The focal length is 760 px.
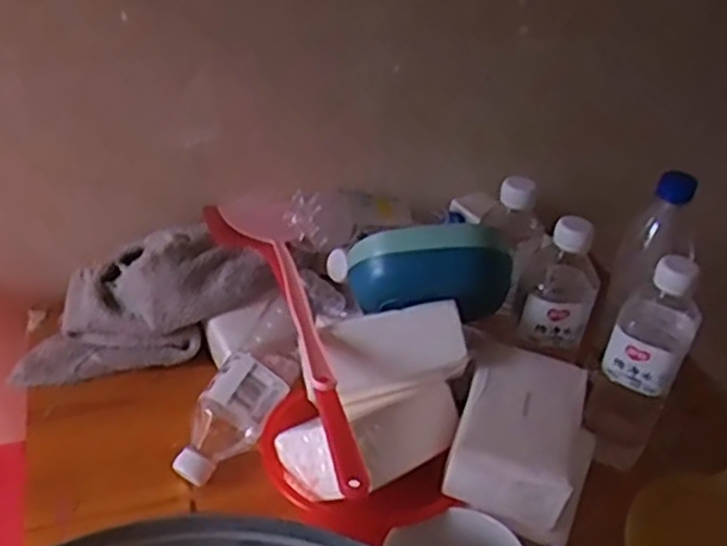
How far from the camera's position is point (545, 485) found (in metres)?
0.547

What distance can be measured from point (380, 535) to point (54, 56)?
550mm

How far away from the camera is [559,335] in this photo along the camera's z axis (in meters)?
0.669

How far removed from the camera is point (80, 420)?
70.0 cm

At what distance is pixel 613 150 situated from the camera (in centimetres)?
115.0

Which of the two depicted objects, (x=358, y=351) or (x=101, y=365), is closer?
(x=358, y=351)

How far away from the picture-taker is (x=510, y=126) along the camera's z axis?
103.7 cm

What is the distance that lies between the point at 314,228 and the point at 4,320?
1.270 ft

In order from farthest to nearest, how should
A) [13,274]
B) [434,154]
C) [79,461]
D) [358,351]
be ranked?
[434,154] > [13,274] > [79,461] > [358,351]

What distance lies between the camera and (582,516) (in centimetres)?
63.1

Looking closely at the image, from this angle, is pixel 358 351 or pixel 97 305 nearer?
pixel 358 351

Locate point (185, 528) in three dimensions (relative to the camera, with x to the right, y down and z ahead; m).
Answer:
(-0.117, 0.169, 0.502)

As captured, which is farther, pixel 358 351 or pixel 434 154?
pixel 434 154

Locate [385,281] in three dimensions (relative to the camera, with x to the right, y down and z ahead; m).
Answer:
(0.018, 0.007, 0.625)

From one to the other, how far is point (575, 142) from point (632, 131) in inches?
5.50

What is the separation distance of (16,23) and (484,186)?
72.9 cm

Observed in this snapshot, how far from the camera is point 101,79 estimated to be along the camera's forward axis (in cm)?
77.7

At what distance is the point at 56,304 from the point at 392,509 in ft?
1.541

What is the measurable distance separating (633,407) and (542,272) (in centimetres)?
15.7

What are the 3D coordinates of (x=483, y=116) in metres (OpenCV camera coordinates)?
(0.163, -0.214, 1.040)

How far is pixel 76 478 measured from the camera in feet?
2.149

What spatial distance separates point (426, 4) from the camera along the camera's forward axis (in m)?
0.931

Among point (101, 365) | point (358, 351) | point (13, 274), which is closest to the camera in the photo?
point (358, 351)
